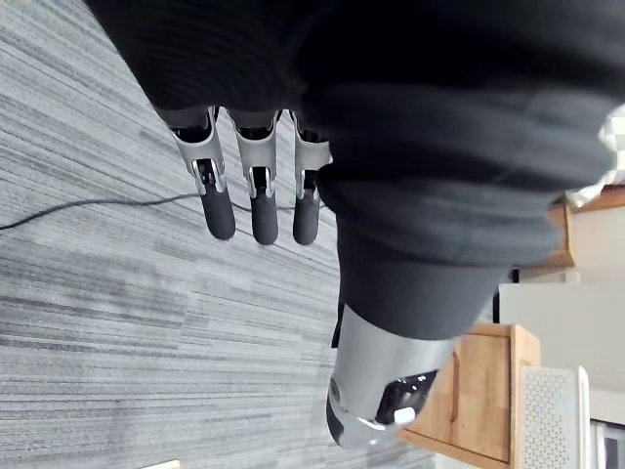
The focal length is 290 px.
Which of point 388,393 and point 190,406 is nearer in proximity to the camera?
point 388,393

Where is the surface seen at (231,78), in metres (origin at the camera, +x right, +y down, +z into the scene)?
(-0.021, -0.040, 0.072)

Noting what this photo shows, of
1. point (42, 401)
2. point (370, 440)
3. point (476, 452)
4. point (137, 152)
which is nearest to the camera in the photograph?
point (370, 440)

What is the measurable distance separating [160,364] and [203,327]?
102 millimetres

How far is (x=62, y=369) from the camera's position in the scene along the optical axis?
0.466 m

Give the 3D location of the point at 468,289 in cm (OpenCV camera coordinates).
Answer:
(3.4, 1.1, 6.8)

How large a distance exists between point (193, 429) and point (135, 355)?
0.661ft

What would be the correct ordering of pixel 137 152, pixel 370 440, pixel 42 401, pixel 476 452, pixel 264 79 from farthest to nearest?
pixel 476 452 → pixel 137 152 → pixel 42 401 → pixel 370 440 → pixel 264 79

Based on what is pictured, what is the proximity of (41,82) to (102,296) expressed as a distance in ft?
1.218

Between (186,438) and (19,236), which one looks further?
(186,438)

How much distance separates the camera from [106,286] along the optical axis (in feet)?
1.700

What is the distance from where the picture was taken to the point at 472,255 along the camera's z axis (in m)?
0.062

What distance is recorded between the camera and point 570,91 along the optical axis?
0.048 m

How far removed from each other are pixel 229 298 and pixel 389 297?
26.18 inches

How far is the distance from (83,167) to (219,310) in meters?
0.370

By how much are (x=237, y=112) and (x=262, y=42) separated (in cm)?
3.9

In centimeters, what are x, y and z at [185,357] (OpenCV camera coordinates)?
(-27.4, 23.2, 60.1)

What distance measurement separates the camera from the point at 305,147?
0.401 ft

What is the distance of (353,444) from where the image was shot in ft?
0.343

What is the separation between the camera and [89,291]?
501 mm

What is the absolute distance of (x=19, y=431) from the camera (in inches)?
16.57

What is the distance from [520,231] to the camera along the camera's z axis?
0.062 meters

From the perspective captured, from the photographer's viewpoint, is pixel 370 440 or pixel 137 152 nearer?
pixel 370 440
